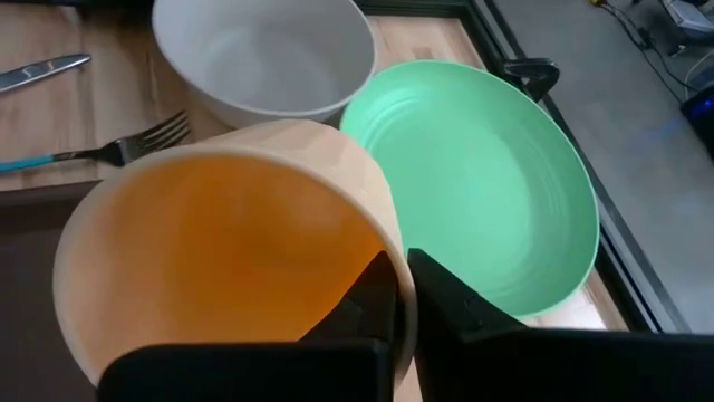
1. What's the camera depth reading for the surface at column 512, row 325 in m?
Somewhere near 0.060 m.
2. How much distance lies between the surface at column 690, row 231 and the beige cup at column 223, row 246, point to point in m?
Close to 2.339 m.
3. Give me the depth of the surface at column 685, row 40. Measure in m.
Looks like 2.402 m.
